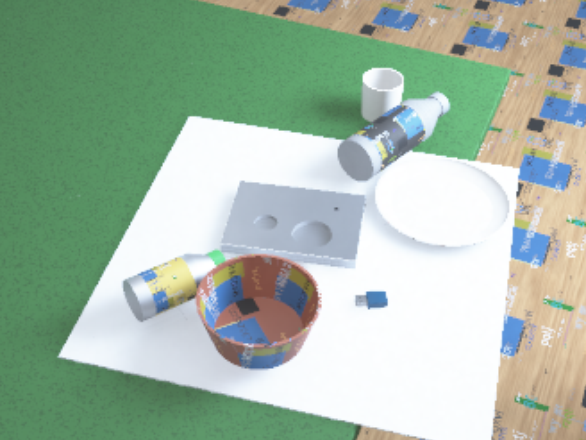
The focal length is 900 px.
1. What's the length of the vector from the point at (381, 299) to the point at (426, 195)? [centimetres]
18.4 centimetres.
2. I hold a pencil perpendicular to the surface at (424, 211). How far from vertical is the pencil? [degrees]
0 degrees.
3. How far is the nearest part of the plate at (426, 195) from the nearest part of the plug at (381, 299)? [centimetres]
8.4 centimetres.
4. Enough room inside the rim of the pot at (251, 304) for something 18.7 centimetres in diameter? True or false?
False.
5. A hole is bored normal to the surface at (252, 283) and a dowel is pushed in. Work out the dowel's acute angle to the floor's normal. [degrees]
74 degrees.
